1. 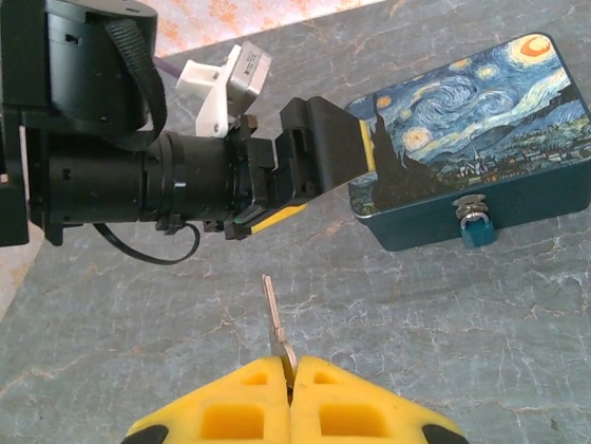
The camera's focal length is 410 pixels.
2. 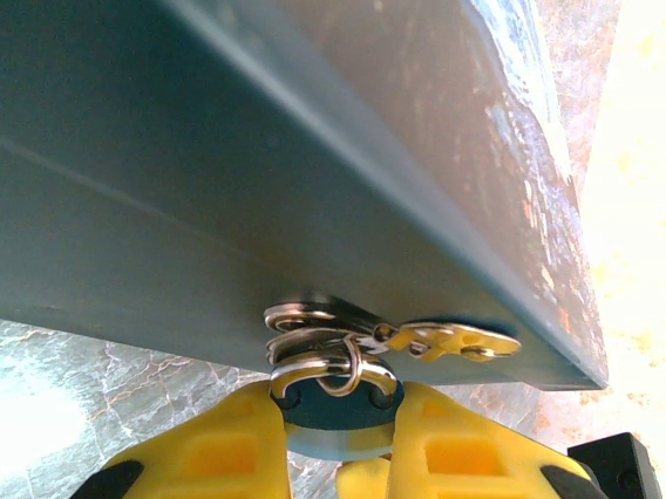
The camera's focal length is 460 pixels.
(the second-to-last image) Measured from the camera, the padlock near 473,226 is 32.5 cm away.
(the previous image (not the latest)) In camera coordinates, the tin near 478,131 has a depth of 30.9 cm.
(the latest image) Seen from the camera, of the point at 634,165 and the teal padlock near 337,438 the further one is the point at 634,165.
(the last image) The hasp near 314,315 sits 7.5 cm from the camera.
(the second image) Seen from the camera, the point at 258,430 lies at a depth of 7.3 cm.
